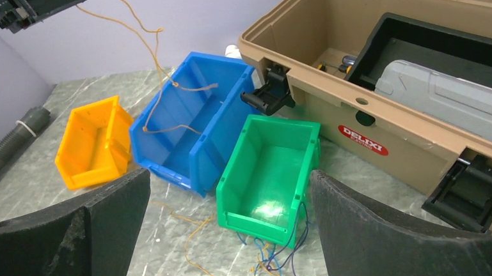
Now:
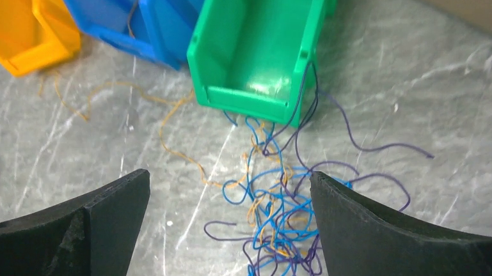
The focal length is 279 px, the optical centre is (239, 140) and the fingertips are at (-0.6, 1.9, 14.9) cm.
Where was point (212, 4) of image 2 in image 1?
[237, 158]
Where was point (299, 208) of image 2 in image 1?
out of view
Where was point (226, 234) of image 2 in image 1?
out of view
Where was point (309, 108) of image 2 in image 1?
[302, 235]
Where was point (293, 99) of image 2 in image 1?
[290, 227]
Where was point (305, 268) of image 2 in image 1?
out of view
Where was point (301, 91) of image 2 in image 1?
[295, 221]
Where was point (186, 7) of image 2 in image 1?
[217, 157]
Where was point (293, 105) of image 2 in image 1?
[290, 231]
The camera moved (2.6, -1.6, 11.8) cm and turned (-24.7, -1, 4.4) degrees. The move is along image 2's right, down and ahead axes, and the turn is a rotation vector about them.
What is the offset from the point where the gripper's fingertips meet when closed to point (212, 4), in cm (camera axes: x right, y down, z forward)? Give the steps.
Same point in image 1: (237, 158)
Lens distortion: small
Without the rotation = (237, 158) rotated by (24.7, 1, -4.4) degrees = (239, 33)
Parallax in y = 33 − 4 = 29 px
Pixels from centre = 33 − 140 = -107 px
Depth = (focal length × move down − pixels from centre × move ahead) ÷ parallax = (279 × (-1.6) − (-107) × 11.8) ÷ 29 = (-446.4 − (-1262.6)) ÷ 29 = 816.2 ÷ 29 = 28.1 cm
Right of the camera ≈ -2.8 cm
Down from the camera ≈ -13.9 cm
From the fingertips = (right, down, depth) − fingertips = (-2.8, -13.9, 28.1) − (-0.6, 1.9, 14.9) = (-2.2, -15.8, 13.2) cm
Between the fingers? no
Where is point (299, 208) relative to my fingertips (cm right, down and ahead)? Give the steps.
Same point in image 1: out of view, so can't triangulate
Depth by eye ≈ 30.0 cm
Right of the camera ≈ 6.6 cm
Down from the camera ≈ 7.4 cm
From the fingertips = (right, down, depth) − fingertips = (6.6, 7.4, 30.0) − (-0.6, 1.9, 14.9) = (7.2, 5.5, 15.1) cm
Between the fingers? no
